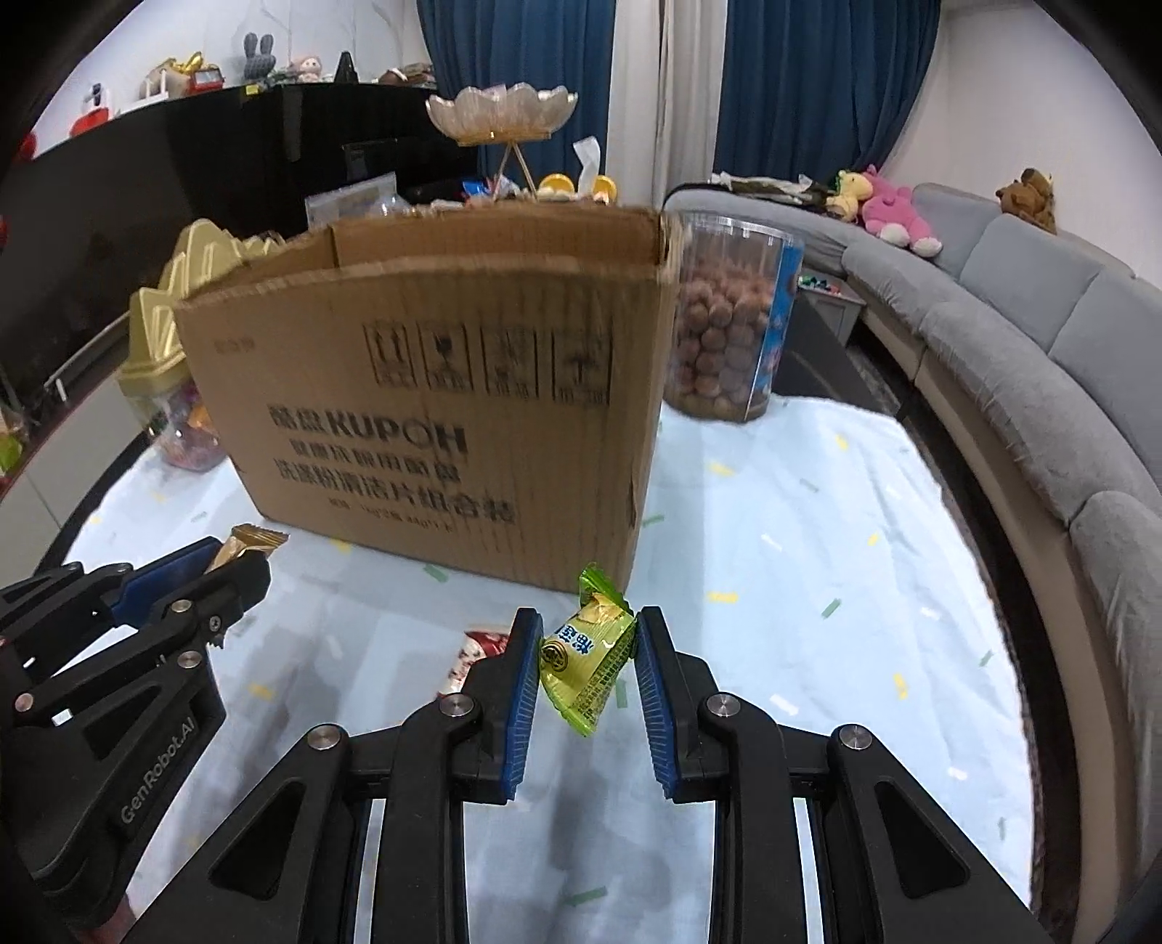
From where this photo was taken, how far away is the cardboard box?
5.4 inches
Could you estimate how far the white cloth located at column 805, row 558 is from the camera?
9.0 inches
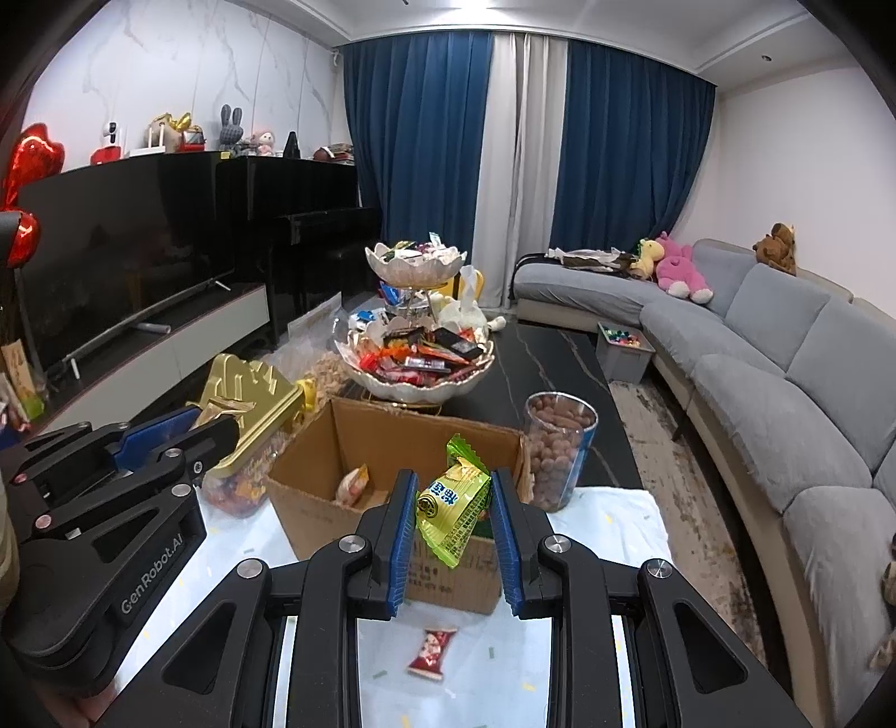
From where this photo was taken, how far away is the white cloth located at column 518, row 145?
81.0 inches
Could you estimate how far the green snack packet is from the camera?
4.3 inches
